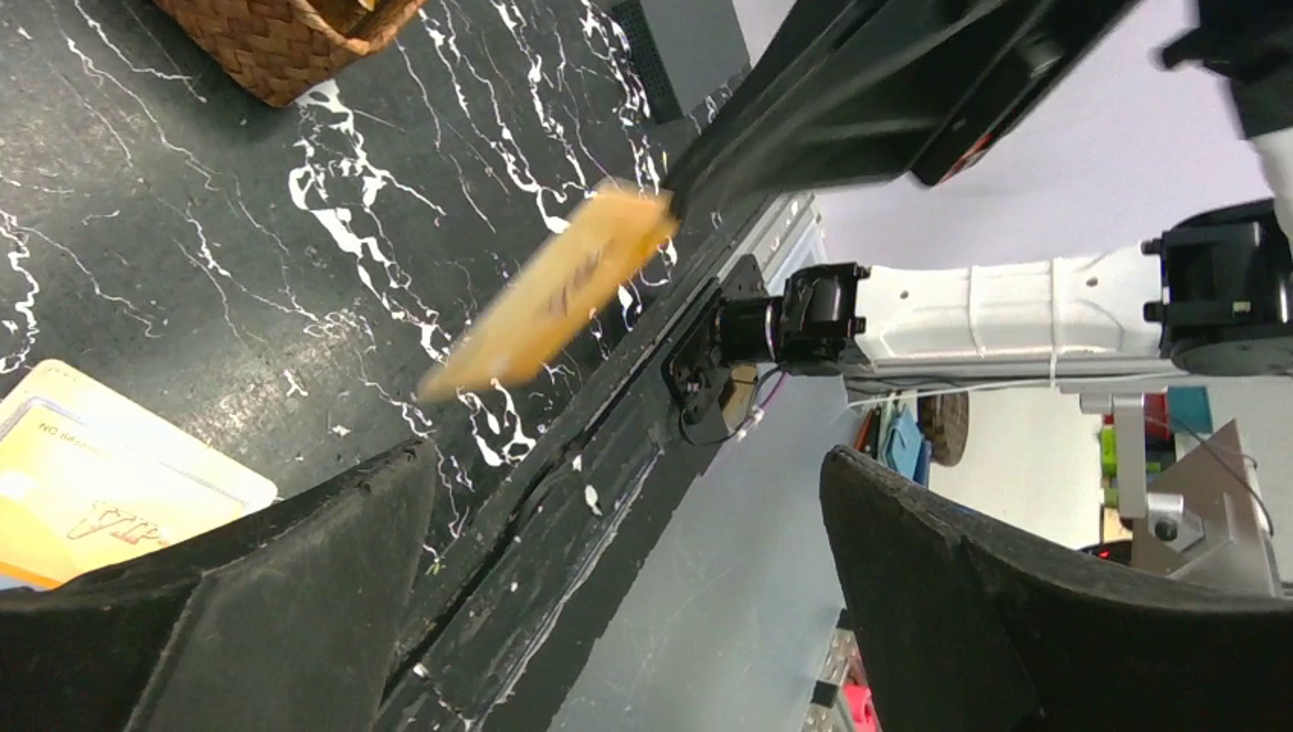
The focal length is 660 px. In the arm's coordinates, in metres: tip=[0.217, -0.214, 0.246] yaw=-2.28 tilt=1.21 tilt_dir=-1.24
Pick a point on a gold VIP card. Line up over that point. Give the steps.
Gold VIP card: pixel (115, 487)
Spot straight below the gripper: (204, 432)
Offset right in the picture: about -0.034 m
Offset up in the picture: about -0.021 m
Picture right, in the arm's axes = (cos(yaw), sin(yaw)) = (cos(-2.28), sin(-2.28)) = (-0.651, -0.759)
Picture up, in the arm's axes = (-sin(yaw), cos(yaw)) = (0.759, -0.651)
Move = offset right * picture right + offset up * picture up = -0.034 * (-0.651, -0.759) + (-0.021) * (0.759, -0.651) = (0.006, 0.039) m
Target = tip + move = (0.217, -0.214) + (0.006, 0.039) = (0.223, -0.175) m
Length of the move = sqrt(0.006^2 + 0.039^2) = 0.039 m
Lined up to begin with (within 0.02 m)? 0.039 >= 0.02, so no
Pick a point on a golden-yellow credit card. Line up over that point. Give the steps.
Golden-yellow credit card: pixel (595, 255)
Spot straight below the gripper: (204, 432)
Offset right in the picture: about 0.021 m
Offset up in the picture: about 0.052 m
Picture right, in the arm's axes = (cos(yaw), sin(yaw)) = (cos(-2.28), sin(-2.28)) = (-0.651, -0.759)
Picture up, in the arm's axes = (-sin(yaw), cos(yaw)) = (0.759, -0.651)
Move = offset right * picture right + offset up * picture up = 0.021 * (-0.651, -0.759) + 0.052 * (0.759, -0.651) = (0.026, -0.050) m
Target = tip + move = (0.217, -0.214) + (0.026, -0.050) = (0.243, -0.264) m
Length of the move = sqrt(0.026^2 + (-0.050)^2) = 0.056 m
Lined up to begin with (within 0.02 m)? 0.056 >= 0.02, so no
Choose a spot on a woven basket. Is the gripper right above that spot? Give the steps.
Woven basket: pixel (281, 41)
Spot straight below the gripper: (204, 432)
Offset right in the picture: about 0.003 m
Offset up in the picture: about 0.162 m
Picture right, in the arm's axes = (cos(yaw), sin(yaw)) = (cos(-2.28), sin(-2.28)) = (-0.651, -0.759)
Picture up, in the arm's axes = (-sin(yaw), cos(yaw)) = (0.759, -0.651)
Move = offset right * picture right + offset up * picture up = 0.003 * (-0.651, -0.759) + 0.162 * (0.759, -0.651) = (0.121, -0.108) m
Target = tip + move = (0.217, -0.214) + (0.121, -0.108) = (0.338, -0.322) m
Length of the move = sqrt(0.121^2 + (-0.108)^2) = 0.162 m
Lined up (within 0.02 m)? 0.162 >= 0.02, so no
